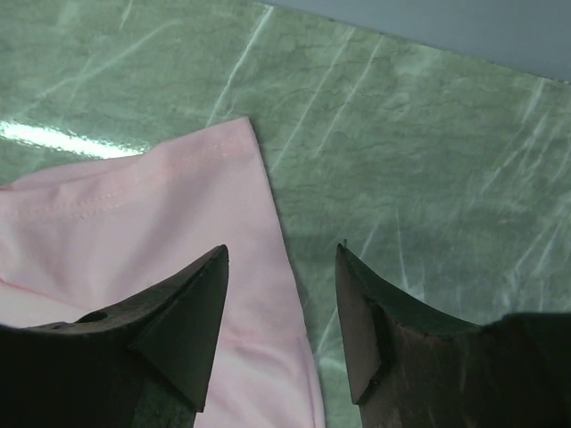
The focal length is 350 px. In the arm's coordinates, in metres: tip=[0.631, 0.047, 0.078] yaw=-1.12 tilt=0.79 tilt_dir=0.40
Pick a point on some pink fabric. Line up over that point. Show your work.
Pink fabric: pixel (94, 231)
Where the gripper would land: (279, 235)
Error right in the image ≈ -0.104 m
Error up in the image ≈ 0.004 m
Image right, in the arm's axes = (cos(yaw), sin(yaw)) = (cos(-1.12), sin(-1.12)) = (0.436, -0.900)
Image up, in the arm's axes = (-sin(yaw), cos(yaw)) = (0.900, 0.436)
Move = error right × image right + error up × image up = -0.104 × (0.436, -0.900) + 0.004 × (0.900, 0.436) = (-0.042, 0.095) m
New position = tip + move = (0.631, 0.047) + (-0.042, 0.095) = (0.589, 0.142) m
Distance to move = √((-0.042)² + 0.095²) = 0.104 m
Lined up already (within 0.02 m)? 0.104 ≥ 0.02, so no
